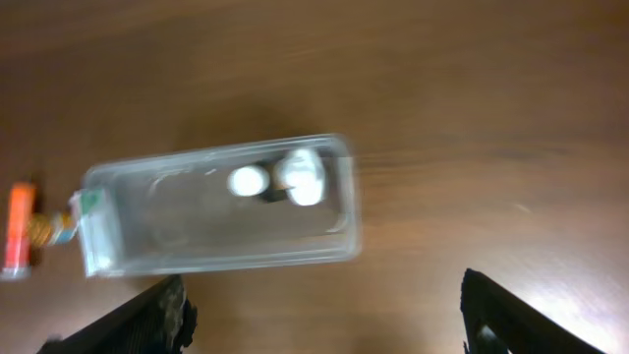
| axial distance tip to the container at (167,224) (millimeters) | 326 |
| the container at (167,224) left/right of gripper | left |
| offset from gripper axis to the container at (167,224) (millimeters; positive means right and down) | -216, 190 |
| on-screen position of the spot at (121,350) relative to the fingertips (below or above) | below |
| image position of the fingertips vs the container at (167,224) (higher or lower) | lower |
